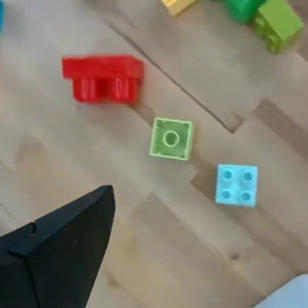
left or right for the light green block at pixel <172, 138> Left
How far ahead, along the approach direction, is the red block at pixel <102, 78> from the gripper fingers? About 145 millimetres
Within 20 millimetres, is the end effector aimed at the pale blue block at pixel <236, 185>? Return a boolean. False
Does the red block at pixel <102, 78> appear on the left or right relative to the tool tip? Left
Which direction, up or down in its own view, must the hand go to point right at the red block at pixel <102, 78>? Up
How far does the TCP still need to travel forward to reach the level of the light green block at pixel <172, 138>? About 128 millimetres
